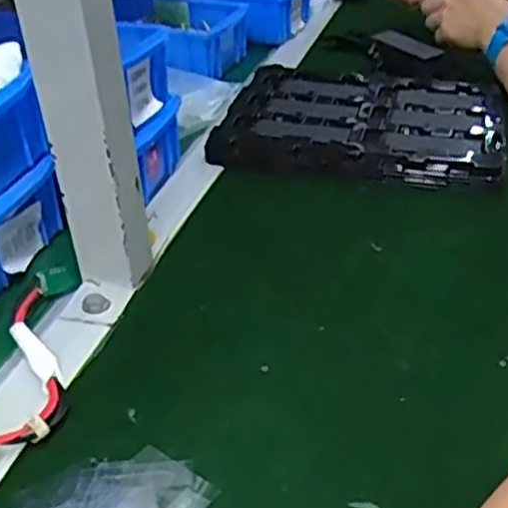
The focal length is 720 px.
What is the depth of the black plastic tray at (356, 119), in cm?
72.2
